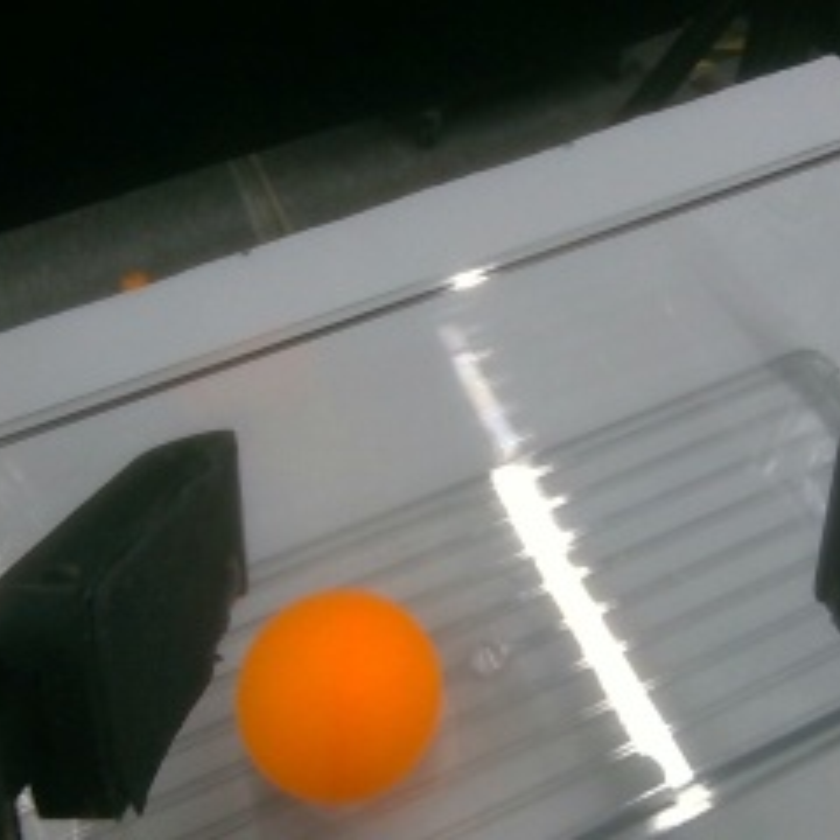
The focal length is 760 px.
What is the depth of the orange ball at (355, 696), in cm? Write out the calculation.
Actual size ≈ 3.9 cm
Endpoints: (236, 696), (442, 696)
Apparent size = 442 - 236 = 206 px
Distance from the camera = focal length · actual size / apparent size = 760 · 3.9 / 206 = 14.4 cm
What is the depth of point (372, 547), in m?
0.194
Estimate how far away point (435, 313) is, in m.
0.237
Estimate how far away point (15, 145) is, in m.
1.039
